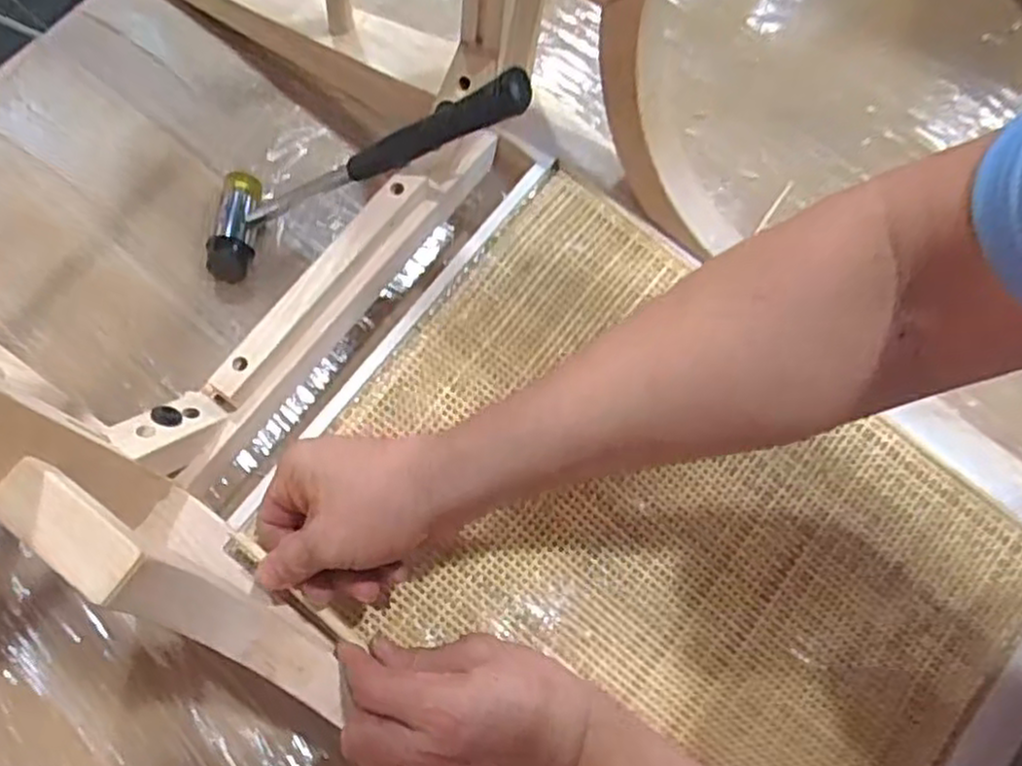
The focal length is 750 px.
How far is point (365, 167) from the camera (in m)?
0.51
